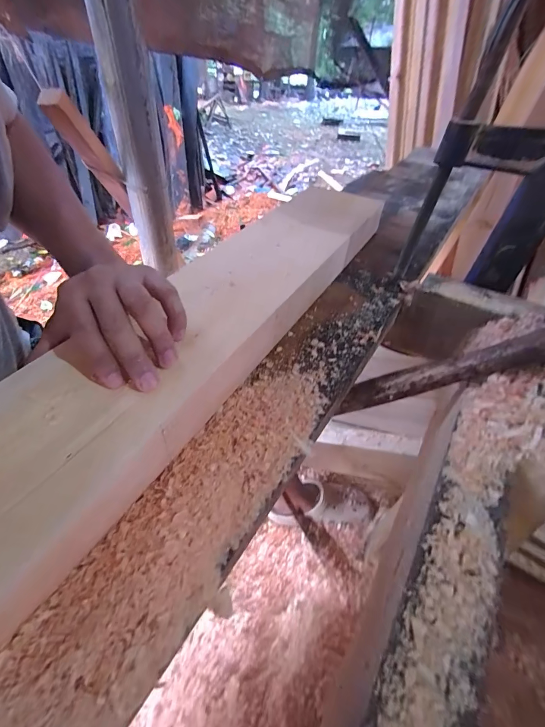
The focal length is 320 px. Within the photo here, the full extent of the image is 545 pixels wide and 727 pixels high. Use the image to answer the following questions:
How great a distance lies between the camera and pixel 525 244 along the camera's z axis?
367mm

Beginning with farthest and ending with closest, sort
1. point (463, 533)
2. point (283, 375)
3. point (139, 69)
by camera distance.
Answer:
1. point (139, 69)
2. point (283, 375)
3. point (463, 533)

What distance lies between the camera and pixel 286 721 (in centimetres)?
48.5

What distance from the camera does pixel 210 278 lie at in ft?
1.09

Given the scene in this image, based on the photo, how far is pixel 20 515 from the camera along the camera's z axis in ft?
0.55

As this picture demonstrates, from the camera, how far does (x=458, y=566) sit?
0.736 ft

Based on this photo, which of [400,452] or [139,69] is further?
[400,452]

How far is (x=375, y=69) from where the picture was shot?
2.08 m

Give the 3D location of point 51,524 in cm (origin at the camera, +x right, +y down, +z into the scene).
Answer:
(-11.9, 8.3, 17.0)

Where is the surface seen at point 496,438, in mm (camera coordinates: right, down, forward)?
(174, 54, 281)

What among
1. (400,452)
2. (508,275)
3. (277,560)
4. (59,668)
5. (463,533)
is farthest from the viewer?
(277,560)

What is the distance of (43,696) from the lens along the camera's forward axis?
0.16 meters

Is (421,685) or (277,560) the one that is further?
(277,560)

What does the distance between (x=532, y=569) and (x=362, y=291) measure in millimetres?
589

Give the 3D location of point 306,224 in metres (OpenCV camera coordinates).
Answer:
(0.042, -0.194, 0.422)

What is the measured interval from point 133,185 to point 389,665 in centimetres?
75.9

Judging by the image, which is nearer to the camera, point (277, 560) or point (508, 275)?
point (508, 275)

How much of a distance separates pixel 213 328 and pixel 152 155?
0.53 meters

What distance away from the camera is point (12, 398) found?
8.40 inches

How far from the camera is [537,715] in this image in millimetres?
471

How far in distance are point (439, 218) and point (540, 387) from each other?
1.271ft

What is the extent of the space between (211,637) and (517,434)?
2.068ft

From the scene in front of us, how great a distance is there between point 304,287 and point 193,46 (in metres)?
1.06
